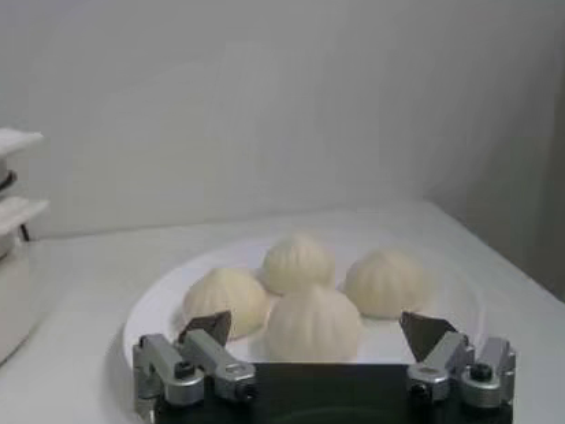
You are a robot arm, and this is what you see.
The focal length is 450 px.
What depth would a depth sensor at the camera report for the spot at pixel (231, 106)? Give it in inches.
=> 26.2 inches.
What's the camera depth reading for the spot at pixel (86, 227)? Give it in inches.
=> 28.0 inches.
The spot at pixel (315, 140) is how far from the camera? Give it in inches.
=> 27.2 inches.
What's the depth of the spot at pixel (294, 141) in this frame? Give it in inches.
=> 27.2 inches.
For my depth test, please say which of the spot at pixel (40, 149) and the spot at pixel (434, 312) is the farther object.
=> The spot at pixel (40, 149).
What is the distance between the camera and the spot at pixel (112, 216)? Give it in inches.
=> 27.9 inches.
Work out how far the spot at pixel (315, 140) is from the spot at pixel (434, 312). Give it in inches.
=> 14.0 inches.
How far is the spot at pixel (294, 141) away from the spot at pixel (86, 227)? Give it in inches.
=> 13.9 inches.
